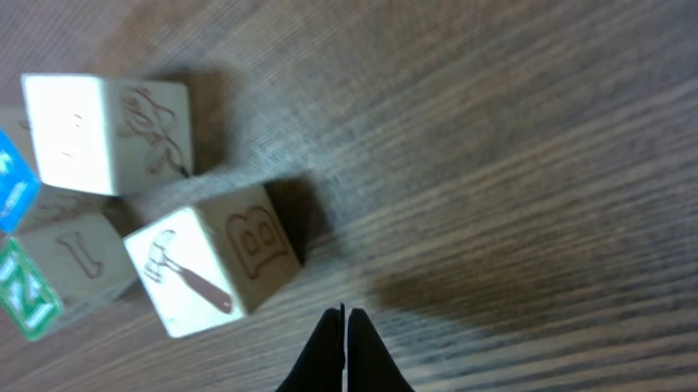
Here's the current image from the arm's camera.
What is the depth value of pixel (88,107) in m? Round it. Digits only.
0.09
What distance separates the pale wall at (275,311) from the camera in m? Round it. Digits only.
No pale wall in view
Where in the image do you see a white cube, and how far from the camera (in m)?
(104,131), 0.09 m
Give an estimate of the distance between the green cube at (27,292) and pixel (443,295). Answer in m. Round it. Digits only.
0.13
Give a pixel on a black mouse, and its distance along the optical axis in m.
Not in frame
Can the camera see the cream cube right now? Write 1 for yes and 0 for no.
1
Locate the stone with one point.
Stone not visible
Let me know the depth of pixel (452,34). Answer in m. Round it. Digits only.
0.08
